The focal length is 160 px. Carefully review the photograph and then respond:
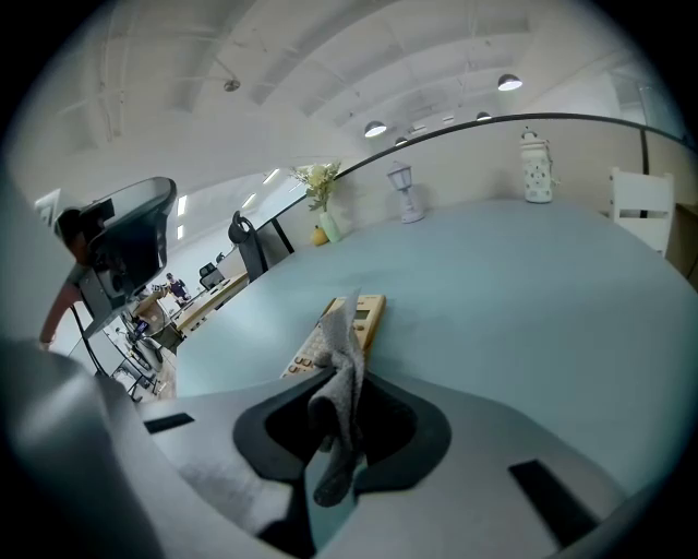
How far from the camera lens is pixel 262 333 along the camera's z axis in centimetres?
26.6

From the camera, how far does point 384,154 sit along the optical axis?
489 mm

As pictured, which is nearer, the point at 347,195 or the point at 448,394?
the point at 448,394

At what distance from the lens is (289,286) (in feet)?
1.383

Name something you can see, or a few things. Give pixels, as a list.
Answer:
- grey cloth (341, 376)

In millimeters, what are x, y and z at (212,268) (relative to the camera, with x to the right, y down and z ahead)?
(-2489, -266, 2467)

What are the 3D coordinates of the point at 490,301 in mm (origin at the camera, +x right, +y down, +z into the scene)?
(139, 19, 134)

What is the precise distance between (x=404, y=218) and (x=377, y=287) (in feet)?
1.128

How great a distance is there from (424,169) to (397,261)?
0.411 metres

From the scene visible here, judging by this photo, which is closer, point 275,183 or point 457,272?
point 457,272

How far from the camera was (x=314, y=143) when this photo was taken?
122.36 inches

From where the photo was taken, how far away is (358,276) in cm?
30.2

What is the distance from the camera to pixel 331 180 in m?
0.537

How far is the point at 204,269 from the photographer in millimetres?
2344

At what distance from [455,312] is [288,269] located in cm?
58.1

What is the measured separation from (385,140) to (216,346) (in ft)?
23.349

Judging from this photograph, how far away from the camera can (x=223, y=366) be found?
0.731ft

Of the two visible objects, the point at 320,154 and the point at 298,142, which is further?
the point at 320,154
